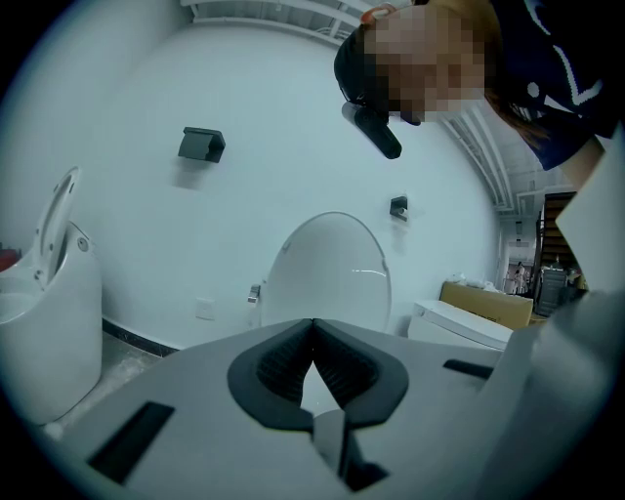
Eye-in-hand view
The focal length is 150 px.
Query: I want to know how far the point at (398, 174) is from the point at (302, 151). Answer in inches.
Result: The distance is about 28.4in.
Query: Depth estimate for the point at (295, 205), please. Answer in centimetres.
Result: The camera is 69.7cm from the point at (295, 205).
